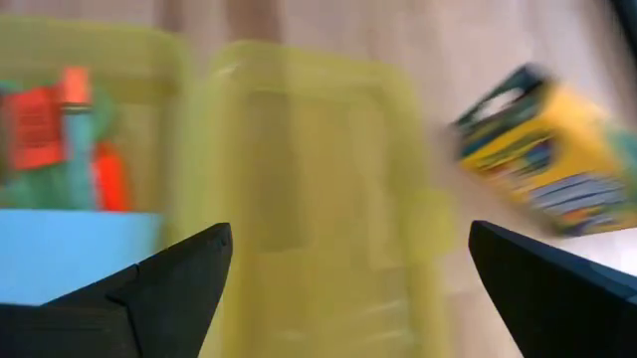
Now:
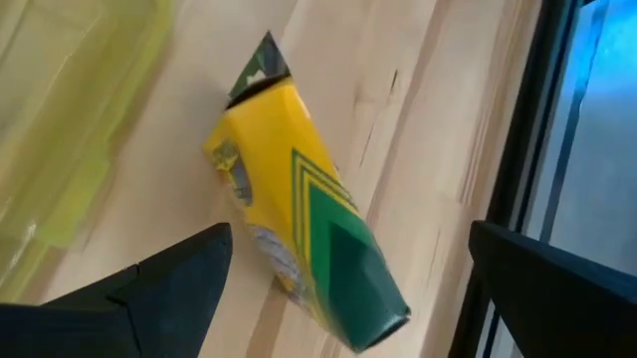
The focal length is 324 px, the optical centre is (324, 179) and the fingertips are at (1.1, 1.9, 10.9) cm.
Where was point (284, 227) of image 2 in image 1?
[603, 162]
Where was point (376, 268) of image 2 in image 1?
out of view
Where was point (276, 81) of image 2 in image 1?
[536, 88]
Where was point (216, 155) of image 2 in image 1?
[490, 158]
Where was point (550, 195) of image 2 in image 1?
out of view
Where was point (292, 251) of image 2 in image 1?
[616, 173]
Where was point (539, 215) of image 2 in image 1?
out of view
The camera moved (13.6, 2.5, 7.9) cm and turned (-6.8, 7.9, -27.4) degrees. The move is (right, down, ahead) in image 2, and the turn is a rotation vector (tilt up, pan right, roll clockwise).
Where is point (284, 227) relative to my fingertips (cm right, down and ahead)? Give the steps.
Match in image 1: (603, 162)
Lens distortion: small
With the camera's turn undone = (603, 162) rotated by (6.8, -7.9, 27.4) degrees = (520, 236)
Shift in x = 520 − 284 = 236 px
Pixels from centre = 520 − 324 = 196 px
Depth = (focal length × move right − pixels from centre × move ahead) ÷ shift = (324 × 13.6 − 196 × 7.9) ÷ 236 = (4406.4 − 1548.4) ÷ 236 = 2858 ÷ 236 = 12.1 cm
Right of the camera = (x − centre x) × depth ÷ focal length = (284 − 324) × 12.1 ÷ 324 = -1.5 cm
Down from the camera = (y − centre y) × depth ÷ focal length = (227 − 179) × 12.1 ÷ 324 = 1.8 cm
From the fingertips = (right, down, depth) − fingertips = (-1.5, 1.8, 12.1) − (1.1, 1.9, 10.9) = (-2.6, -0.1, 1.2) cm
Between the fingers? maybe
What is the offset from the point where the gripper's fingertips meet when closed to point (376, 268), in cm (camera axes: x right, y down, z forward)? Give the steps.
Match in image 1: out of view, so can't triangulate
Depth by eye ≈ 11.9 cm
Right of the camera = (x − centre x) × depth ÷ focal length = (376 − 324) × 11.9 ÷ 324 = 1.9 cm
Down from the camera = (y − centre y) × depth ÷ focal length = (268 − 179) × 11.9 ÷ 324 = 3.3 cm
From the fingertips = (right, down, depth) − fingertips = (1.9, 3.3, 11.9) − (1.1, 1.9, 10.9) = (0.8, 1.4, 1.0) cm
Between the fingers? maybe
